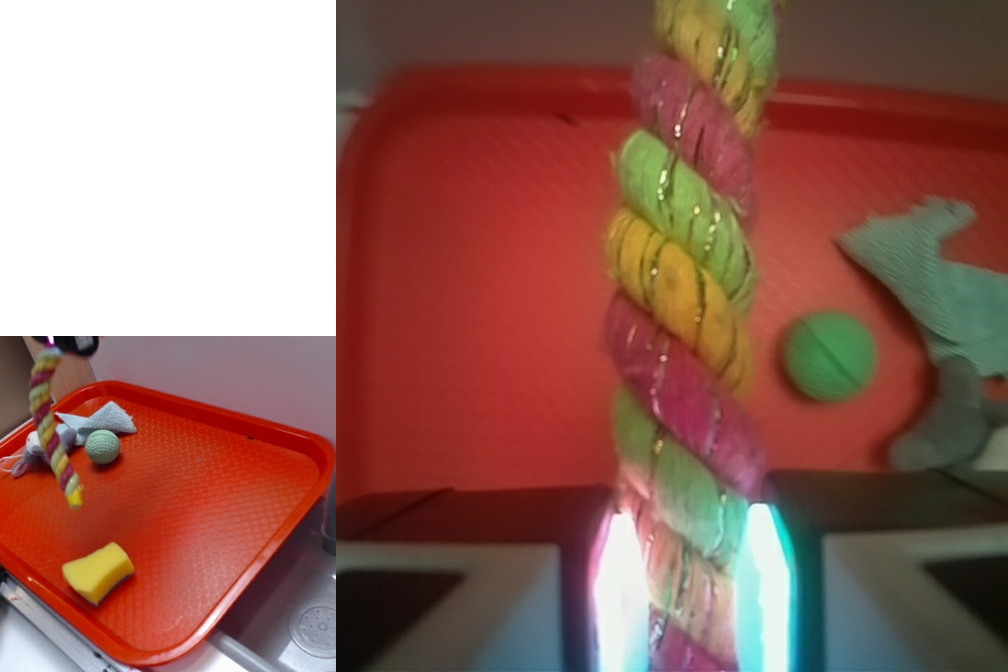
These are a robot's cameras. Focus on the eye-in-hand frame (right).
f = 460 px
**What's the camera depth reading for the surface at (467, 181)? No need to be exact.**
22 centimeters

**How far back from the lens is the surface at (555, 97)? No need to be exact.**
21 centimeters

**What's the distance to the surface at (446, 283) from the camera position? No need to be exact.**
23 centimeters

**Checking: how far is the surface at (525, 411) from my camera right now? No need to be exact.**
23 centimeters

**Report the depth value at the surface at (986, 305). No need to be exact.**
22 centimeters

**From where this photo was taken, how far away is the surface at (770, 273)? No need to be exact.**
22 centimeters

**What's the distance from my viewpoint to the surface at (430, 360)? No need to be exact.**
23 centimeters

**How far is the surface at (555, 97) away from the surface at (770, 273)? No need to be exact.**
13 centimeters

